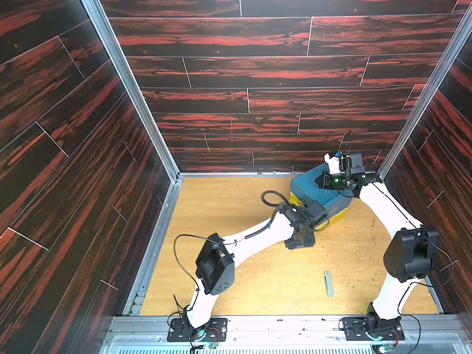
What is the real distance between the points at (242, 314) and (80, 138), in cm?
77.8
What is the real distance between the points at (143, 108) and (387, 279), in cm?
109.7
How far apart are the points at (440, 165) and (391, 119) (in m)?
0.299
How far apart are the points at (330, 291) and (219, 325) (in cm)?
42.5
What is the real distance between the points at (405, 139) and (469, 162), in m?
0.375
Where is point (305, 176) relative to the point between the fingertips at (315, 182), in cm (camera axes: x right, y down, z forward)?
-4.1, -2.5, 1.5
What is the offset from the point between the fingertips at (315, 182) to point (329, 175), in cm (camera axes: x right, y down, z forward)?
2.8, -2.0, -10.1
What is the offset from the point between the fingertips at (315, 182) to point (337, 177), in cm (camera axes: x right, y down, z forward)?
4.8, -1.0, -12.9
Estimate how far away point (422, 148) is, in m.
0.933
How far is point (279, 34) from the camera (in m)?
0.729
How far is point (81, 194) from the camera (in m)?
0.648
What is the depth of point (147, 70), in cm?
82.8
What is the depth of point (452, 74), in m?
0.793
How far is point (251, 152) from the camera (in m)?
1.145
